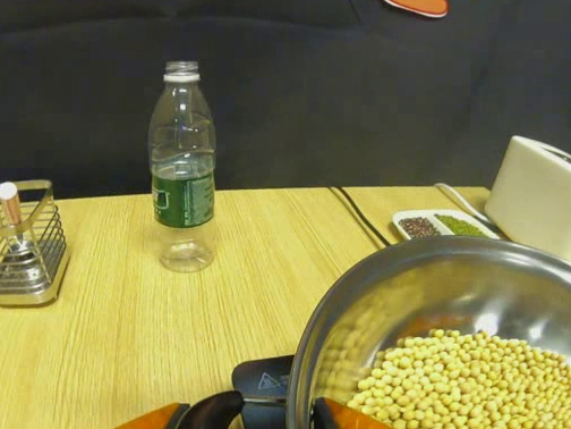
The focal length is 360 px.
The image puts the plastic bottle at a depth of three hundred five millimetres.
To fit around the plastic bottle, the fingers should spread sixty-one millimetres.
